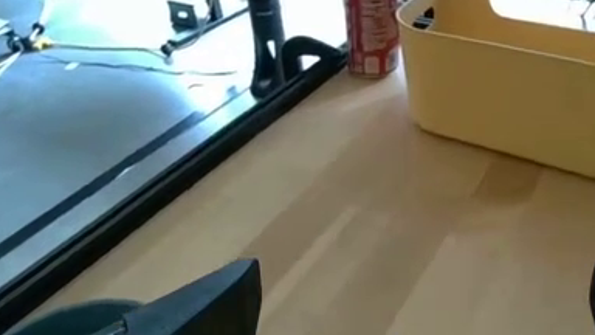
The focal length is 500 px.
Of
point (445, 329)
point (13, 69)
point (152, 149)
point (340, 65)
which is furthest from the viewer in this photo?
point (13, 69)

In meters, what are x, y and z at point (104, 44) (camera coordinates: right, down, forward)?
(-1.203, -0.773, 3.401)

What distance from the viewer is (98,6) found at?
12.986 feet

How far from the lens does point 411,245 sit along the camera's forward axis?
15.88 inches

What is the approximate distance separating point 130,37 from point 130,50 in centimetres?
20.1

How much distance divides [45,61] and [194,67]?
0.956m

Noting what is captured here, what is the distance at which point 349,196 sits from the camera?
0.465m

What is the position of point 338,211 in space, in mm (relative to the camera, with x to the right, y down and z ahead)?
(38, 40, 449)

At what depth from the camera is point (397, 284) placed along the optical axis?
1.226 feet

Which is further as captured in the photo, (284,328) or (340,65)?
(340,65)

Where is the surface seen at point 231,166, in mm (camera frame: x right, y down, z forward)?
(-65, 0, 525)

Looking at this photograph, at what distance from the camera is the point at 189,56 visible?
311.9 centimetres

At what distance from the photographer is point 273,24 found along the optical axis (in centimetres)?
247.7

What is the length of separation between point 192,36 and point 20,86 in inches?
39.22

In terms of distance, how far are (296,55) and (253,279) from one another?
1.997 ft

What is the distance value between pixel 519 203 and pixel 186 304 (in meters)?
0.404

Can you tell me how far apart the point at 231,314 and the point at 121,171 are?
7.378 feet

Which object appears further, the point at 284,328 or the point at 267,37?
the point at 267,37

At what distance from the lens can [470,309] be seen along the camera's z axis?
0.345 m

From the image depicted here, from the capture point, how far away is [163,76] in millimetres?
2932

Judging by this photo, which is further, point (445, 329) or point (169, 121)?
point (169, 121)

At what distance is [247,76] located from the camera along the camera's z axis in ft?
9.315

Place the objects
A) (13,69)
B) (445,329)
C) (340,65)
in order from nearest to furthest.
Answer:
(445,329)
(340,65)
(13,69)
